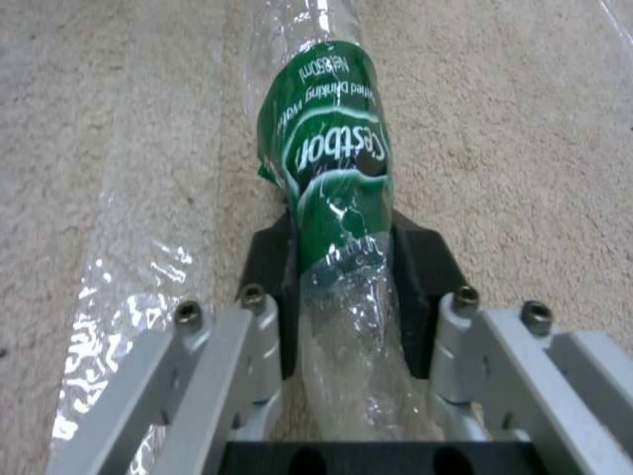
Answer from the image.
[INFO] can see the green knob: Nope
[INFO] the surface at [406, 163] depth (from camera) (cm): 21
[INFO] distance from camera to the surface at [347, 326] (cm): 10
